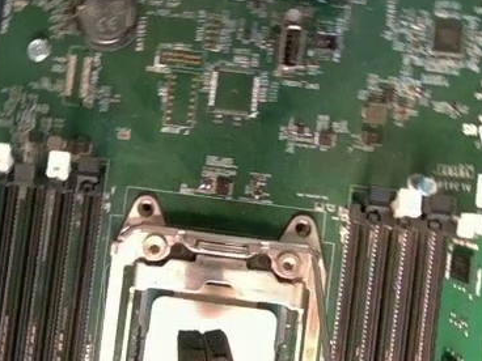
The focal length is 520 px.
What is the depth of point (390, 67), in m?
0.19
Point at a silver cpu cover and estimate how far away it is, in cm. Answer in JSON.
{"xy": [177, 280], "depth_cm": 17.7}
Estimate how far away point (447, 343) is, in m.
0.17
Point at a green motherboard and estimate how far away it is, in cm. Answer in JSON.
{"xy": [212, 85], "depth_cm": 18.8}
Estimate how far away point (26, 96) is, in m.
0.19
